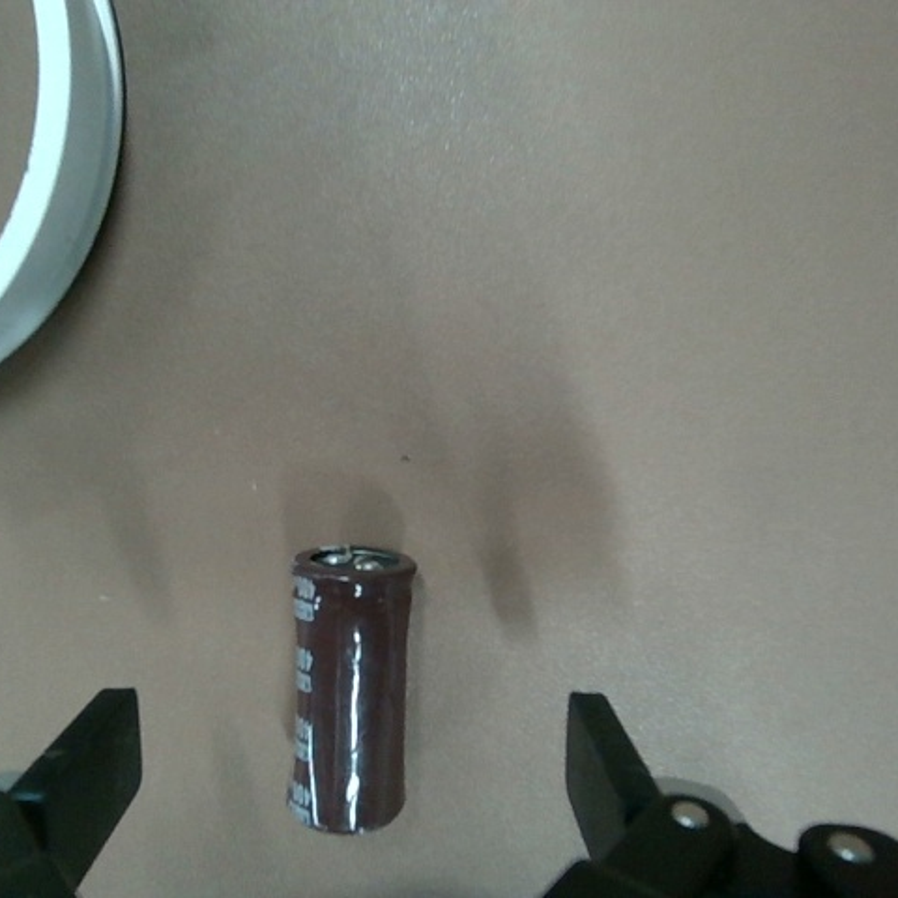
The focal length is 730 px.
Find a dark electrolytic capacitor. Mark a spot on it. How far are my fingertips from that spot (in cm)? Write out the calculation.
Where the fingertips would meet: pixel (353, 731), depth ≈ 16.4 cm
Dark electrolytic capacitor: pixel (348, 588), depth ≈ 16.0 cm
Forward = object depth - fingertip depth = 16.0 - 16.4 = -0.4 cm
Right of the fingertips ≈ -0.1 cm
Down from the fingertips ≈ -3.3 cm
Straight-line distance = √(forward² + right² + down²) = √((-0.4)² + (-0.1)² + (-3.3)²) = 3.3 cm
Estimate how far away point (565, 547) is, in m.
0.181
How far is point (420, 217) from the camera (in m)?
0.177
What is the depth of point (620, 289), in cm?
17.4
